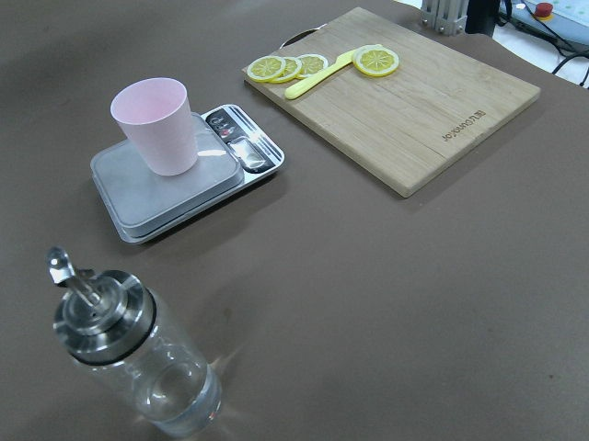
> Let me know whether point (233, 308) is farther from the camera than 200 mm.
Yes
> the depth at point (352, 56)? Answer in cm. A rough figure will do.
Its depth is about 60 cm.
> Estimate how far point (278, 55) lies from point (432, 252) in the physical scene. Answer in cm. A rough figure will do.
Straight line: 39 cm.
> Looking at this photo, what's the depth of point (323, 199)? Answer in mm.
Its depth is about 478 mm.
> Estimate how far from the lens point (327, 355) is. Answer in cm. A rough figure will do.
The camera is 37 cm from point (327, 355).
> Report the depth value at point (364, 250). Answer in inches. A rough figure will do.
Approximately 17 in.
